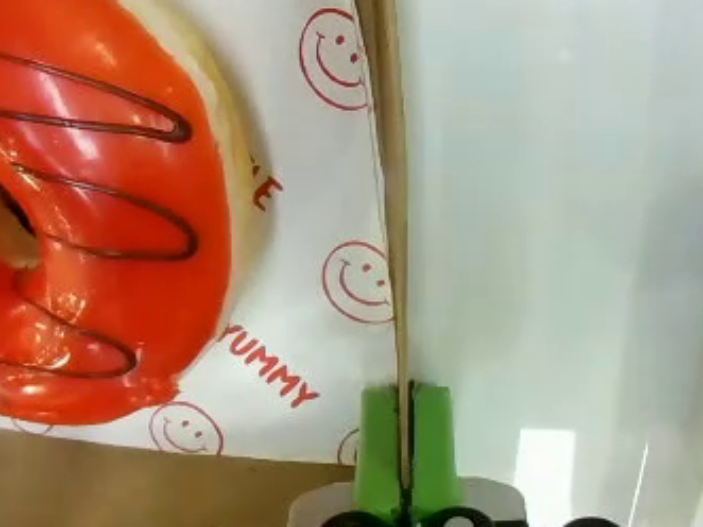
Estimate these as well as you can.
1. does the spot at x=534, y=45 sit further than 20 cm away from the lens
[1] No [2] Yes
1
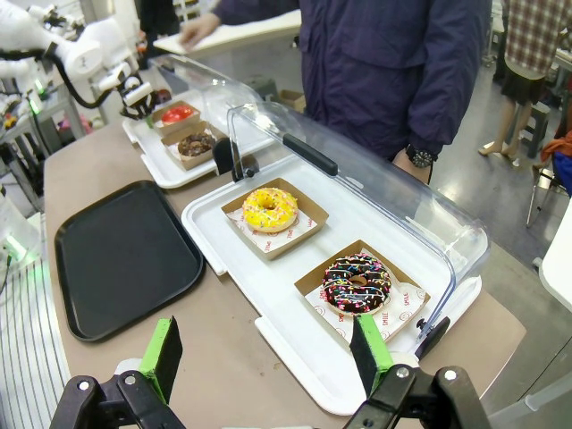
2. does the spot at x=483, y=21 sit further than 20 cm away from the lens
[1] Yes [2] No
1
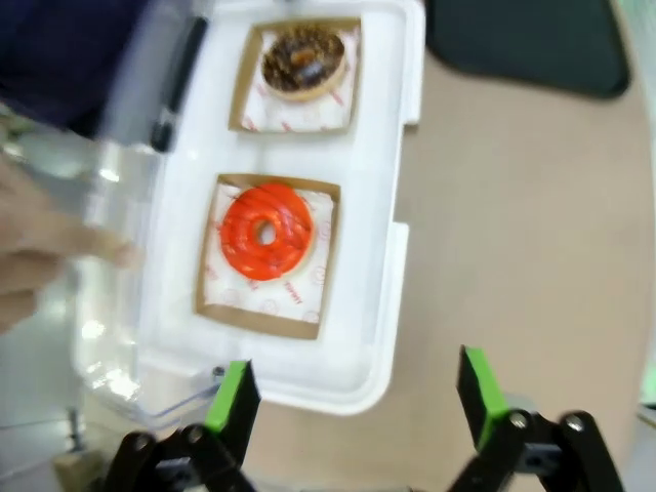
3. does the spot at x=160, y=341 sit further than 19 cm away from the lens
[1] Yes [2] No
1
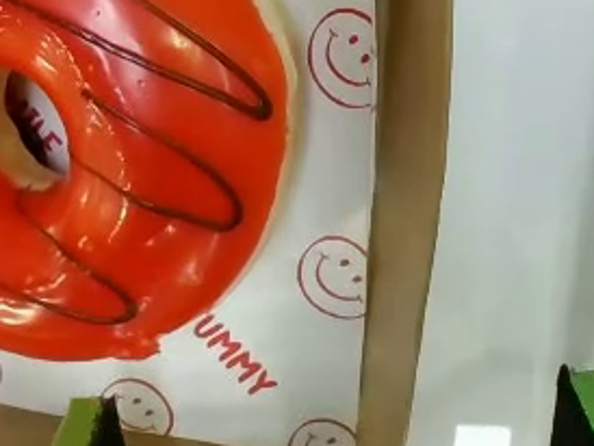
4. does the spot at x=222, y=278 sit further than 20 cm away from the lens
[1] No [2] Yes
1
